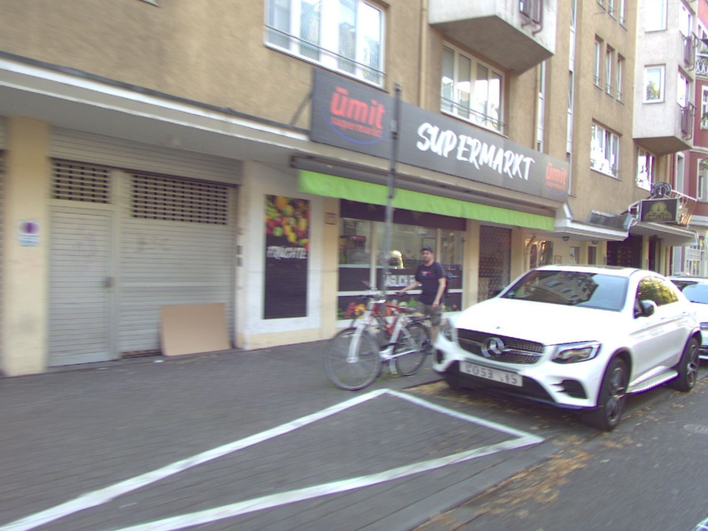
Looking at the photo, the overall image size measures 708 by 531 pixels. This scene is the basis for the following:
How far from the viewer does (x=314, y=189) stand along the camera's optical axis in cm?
772

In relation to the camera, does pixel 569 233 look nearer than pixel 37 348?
No

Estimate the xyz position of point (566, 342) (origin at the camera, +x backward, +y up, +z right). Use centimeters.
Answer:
(-519, -72, 205)

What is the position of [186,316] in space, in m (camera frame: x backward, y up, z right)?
(-7.76, -0.77, -2.63)

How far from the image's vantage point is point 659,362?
6324 millimetres

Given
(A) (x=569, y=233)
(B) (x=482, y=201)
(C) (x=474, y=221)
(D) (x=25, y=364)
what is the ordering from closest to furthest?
(D) (x=25, y=364) → (B) (x=482, y=201) → (C) (x=474, y=221) → (A) (x=569, y=233)

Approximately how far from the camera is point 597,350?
5.10 metres

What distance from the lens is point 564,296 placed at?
6358mm

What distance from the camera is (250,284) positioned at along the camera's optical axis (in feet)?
26.7

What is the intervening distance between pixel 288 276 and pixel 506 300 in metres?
3.76

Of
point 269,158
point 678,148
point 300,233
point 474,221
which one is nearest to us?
point 269,158

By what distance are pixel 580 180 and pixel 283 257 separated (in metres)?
12.6

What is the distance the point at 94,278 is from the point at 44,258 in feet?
2.23

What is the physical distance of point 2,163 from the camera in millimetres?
5897

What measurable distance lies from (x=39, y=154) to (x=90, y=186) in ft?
2.61

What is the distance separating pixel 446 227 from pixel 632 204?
7.87m

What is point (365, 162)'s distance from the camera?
28.1 ft

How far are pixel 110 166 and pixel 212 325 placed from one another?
2.82 m

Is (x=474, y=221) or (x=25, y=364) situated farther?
(x=474, y=221)

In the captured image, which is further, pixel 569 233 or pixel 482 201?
pixel 569 233

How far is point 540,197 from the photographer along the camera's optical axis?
12.9 m

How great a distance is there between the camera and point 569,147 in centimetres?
1734

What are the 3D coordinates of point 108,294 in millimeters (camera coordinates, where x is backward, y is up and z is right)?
(-6810, -387, -3425)
